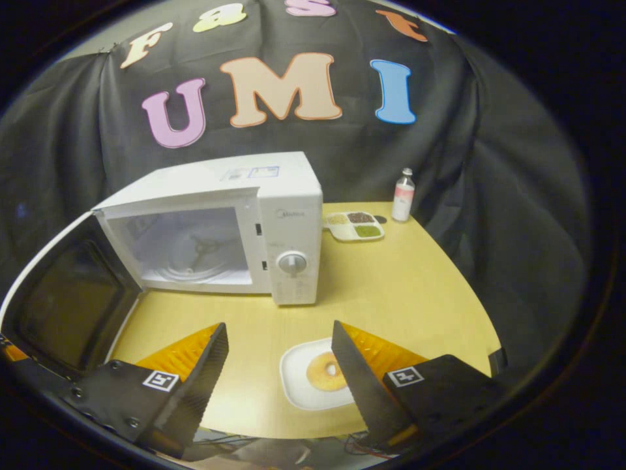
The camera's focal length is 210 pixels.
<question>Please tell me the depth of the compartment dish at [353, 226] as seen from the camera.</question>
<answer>62 cm.</answer>
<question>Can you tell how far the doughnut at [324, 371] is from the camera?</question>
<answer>25 cm.</answer>
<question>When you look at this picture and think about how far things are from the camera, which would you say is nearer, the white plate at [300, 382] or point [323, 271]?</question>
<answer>The white plate at [300, 382].</answer>
